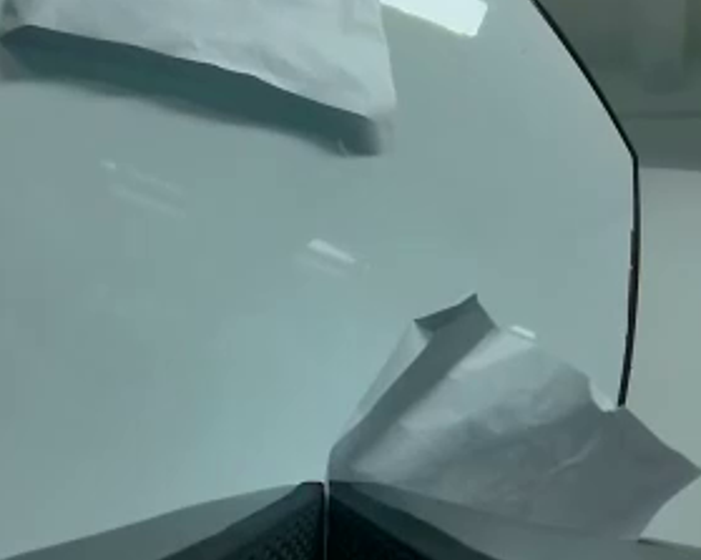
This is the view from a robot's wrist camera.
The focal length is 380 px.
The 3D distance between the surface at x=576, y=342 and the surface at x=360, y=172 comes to 28.5 cm.
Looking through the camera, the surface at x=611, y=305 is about 41.6 cm away.
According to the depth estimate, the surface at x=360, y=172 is 21.1 cm from the camera.
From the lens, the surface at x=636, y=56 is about 169.5 cm away.
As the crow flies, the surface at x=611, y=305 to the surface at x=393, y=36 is 39.0 cm.
